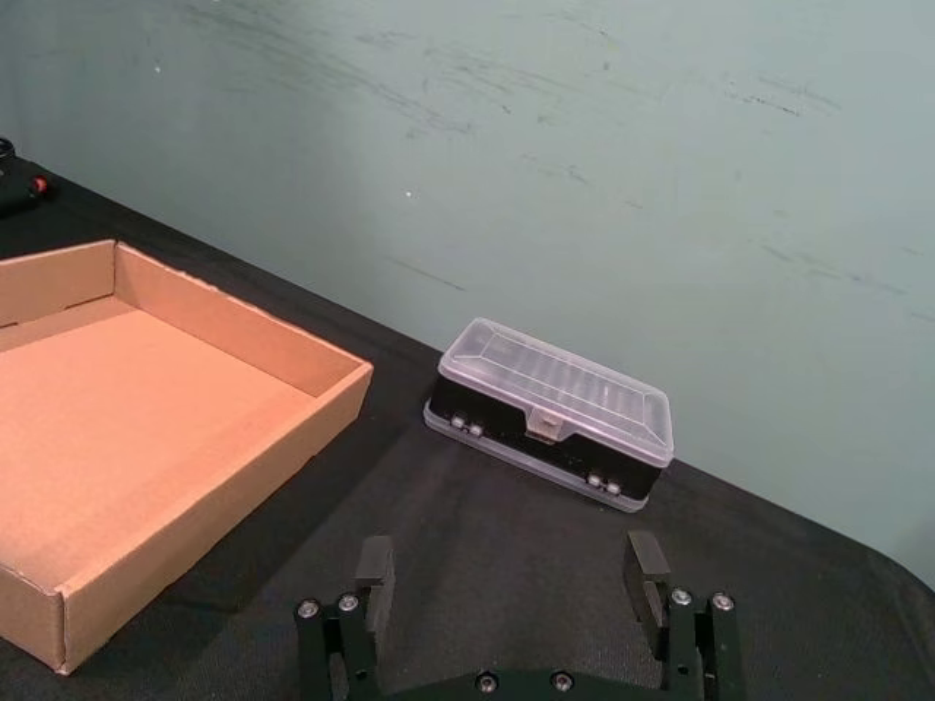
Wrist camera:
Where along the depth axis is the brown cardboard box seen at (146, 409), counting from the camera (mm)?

Approx. 308 mm

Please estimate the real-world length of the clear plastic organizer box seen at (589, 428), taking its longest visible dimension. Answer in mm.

Approx. 150 mm

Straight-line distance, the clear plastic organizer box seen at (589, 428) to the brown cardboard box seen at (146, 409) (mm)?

Approx. 251 mm

